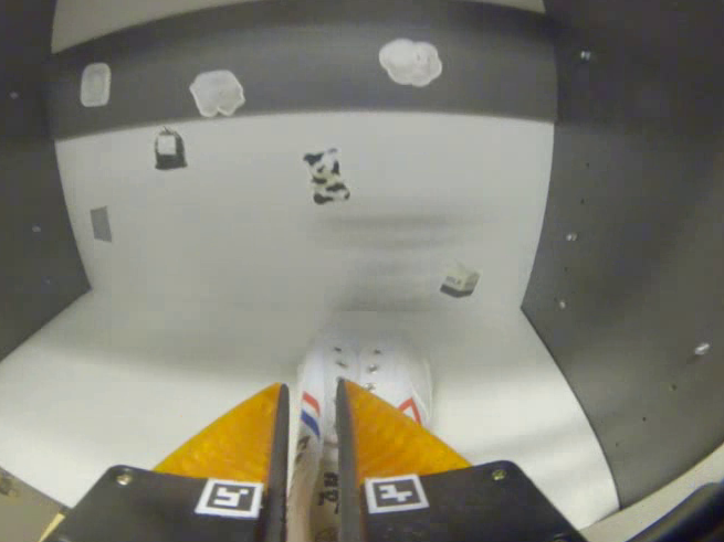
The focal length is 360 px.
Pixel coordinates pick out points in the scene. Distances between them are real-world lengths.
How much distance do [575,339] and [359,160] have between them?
236mm

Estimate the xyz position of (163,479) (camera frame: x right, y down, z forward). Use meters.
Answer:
(-0.046, 0.061, 0.064)

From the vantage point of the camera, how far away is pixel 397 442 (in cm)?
10.1

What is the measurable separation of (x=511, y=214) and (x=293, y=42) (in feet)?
0.805

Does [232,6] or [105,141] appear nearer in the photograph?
[232,6]

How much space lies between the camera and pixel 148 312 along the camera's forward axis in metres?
0.308

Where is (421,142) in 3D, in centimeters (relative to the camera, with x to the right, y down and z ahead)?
(5.1, -11.4, 26.4)

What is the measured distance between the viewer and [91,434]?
0.157m

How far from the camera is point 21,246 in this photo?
0.220 meters

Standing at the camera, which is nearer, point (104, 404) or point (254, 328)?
point (104, 404)

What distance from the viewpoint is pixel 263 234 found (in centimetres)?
30.1

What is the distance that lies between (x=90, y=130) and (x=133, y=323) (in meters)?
0.224

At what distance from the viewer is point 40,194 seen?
23.8cm

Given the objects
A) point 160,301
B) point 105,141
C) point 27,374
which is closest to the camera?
point 27,374

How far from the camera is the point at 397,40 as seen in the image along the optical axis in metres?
0.220

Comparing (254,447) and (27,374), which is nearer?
(254,447)

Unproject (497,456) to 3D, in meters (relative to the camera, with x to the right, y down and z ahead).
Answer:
(0.085, 0.126, 0.174)

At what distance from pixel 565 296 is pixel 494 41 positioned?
0.789 ft

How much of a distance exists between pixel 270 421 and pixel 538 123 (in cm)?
30.5

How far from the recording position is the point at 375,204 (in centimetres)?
29.0

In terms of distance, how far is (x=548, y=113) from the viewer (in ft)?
0.806

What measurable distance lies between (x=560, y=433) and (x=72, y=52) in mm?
551

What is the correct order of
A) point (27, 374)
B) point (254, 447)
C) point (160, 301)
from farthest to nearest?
1. point (160, 301)
2. point (27, 374)
3. point (254, 447)
